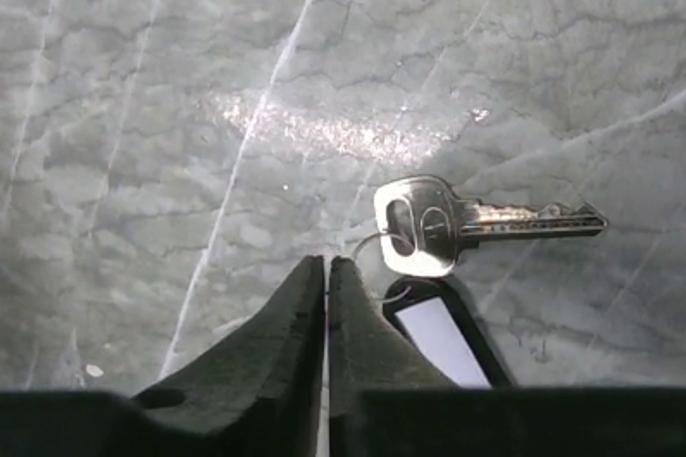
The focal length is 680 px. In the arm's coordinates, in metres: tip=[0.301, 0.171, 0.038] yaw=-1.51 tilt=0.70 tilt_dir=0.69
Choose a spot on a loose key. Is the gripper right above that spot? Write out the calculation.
Loose key: at (483, 219)
Where the gripper would land: (377, 229)
Error right in the image ≈ 0.026 m
Error up in the image ≈ 0.007 m
Image right, in the arm's axes = (cos(yaw), sin(yaw)) = (cos(-1.51), sin(-1.51)) = (0.061, -0.998)
Image up, in the arm's axes = (-sin(yaw), cos(yaw)) = (0.998, 0.061)
Move = error right × image right + error up × image up = 0.026 × (0.061, -0.998) + 0.007 × (0.998, 0.061) = (0.009, -0.026) m
New position = tip + move = (0.301, 0.171) + (0.009, -0.026) = (0.310, 0.145) m
Distance to move = √(0.009² + (-0.026)²) = 0.028 m
Lined up (within 0.02 m)? 0.028 ≥ 0.02, so no
